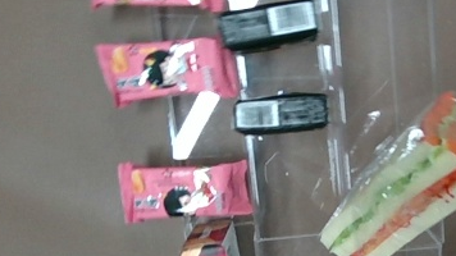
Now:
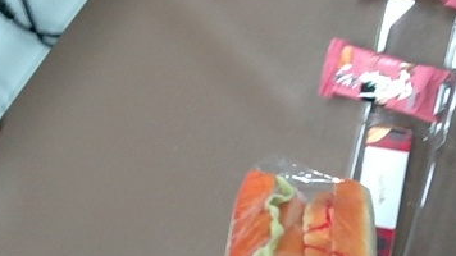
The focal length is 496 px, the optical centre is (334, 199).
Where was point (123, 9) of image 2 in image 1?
out of view
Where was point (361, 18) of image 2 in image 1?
[148, 124]
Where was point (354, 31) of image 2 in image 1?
[146, 139]
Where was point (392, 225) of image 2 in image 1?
out of view
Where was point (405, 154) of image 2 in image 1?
out of view
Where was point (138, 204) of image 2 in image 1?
out of view
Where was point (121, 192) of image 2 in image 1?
out of view
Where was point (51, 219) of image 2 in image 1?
out of view
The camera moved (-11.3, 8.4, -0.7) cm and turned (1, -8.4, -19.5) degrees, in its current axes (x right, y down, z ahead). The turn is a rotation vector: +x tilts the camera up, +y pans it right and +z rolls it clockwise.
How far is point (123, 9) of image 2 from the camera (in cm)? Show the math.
Match in image 1: out of view, so can't triangulate
Depth ≈ 59.0 cm
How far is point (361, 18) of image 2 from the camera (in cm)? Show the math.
Match in image 1: (148, 124)
Lens distortion: small
Corrected for the turn = (148, 124) rotated by (-1, 8.4, 19.5) degrees = (259, 92)
Disparity in x = 259 − 361 = -102 px
Pixels from centre = 259 − 334 = -75 px
Depth = (focal length × move right − pixels from centre × move ahead) / disparity = (496 × (-11.3) − (-75) × (-0.7)) / (-102) = (-5604.8 − 52.5) / (-102) = -5657.3 / (-102) = 55.5 cm
